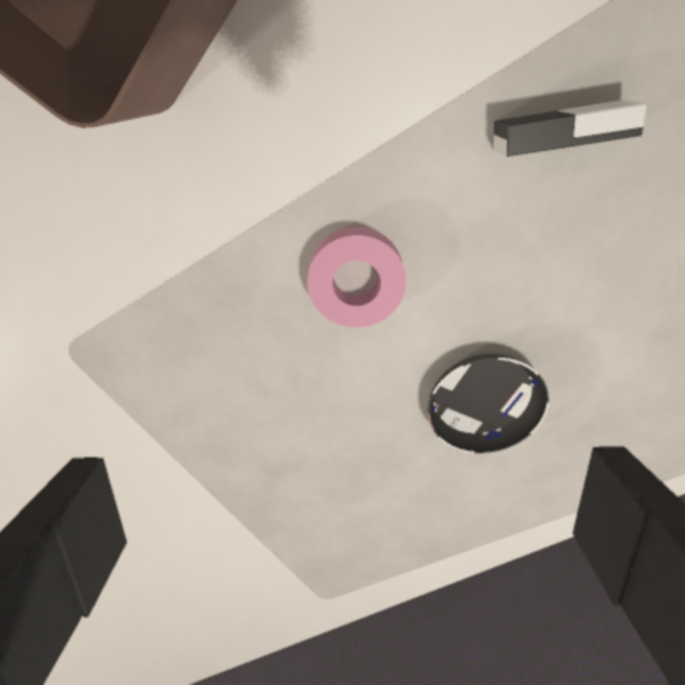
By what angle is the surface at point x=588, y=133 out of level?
around 0 degrees
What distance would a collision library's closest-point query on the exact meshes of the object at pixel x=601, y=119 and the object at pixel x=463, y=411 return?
around 13.6 centimeters
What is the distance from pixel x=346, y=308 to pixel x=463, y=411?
around 13.6 centimeters
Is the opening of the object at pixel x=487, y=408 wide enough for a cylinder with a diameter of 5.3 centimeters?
yep
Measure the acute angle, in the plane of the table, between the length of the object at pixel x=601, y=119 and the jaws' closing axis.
around 7 degrees
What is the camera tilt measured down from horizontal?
around 60 degrees
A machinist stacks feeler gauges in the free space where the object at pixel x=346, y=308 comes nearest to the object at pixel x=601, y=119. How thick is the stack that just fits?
around 8.2 centimeters
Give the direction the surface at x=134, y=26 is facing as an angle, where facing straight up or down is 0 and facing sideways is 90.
around 0 degrees
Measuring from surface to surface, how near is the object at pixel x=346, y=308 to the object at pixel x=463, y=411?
around 6.4 centimeters
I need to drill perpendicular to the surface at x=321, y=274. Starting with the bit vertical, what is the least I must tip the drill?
around 0 degrees
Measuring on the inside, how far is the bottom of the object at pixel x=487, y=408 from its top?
around 1.6 centimeters
